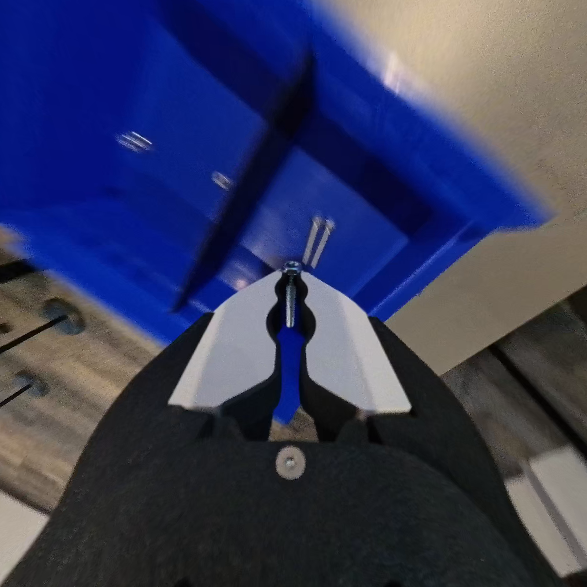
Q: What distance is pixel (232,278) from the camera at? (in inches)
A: 10.7
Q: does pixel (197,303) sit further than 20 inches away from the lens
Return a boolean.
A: False
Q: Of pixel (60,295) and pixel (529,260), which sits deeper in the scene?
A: pixel (60,295)
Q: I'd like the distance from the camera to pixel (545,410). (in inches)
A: 27.3
